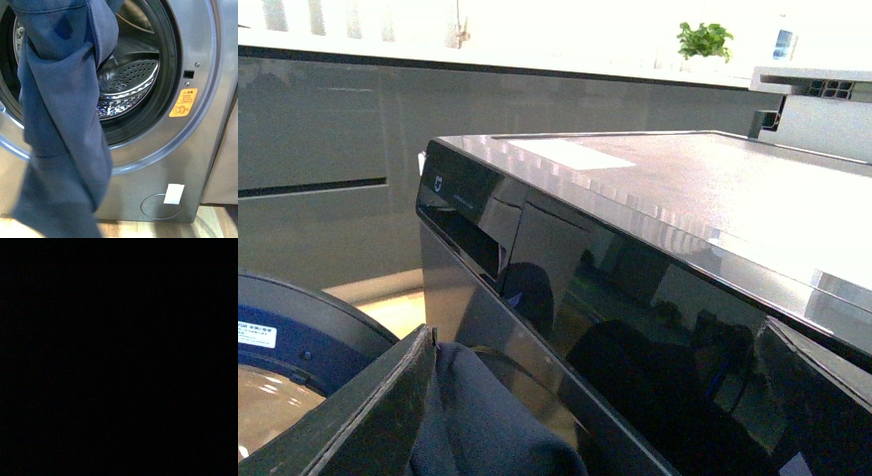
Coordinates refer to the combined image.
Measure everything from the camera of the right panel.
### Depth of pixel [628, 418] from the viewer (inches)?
8.9 inches.

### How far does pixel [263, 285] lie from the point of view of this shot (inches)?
15.2 inches.

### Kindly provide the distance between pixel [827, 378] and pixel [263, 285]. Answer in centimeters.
46.3 centimeters.

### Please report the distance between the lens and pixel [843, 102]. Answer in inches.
22.5 inches.

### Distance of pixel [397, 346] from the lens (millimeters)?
87 millimeters.

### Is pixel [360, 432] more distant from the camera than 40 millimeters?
Yes.

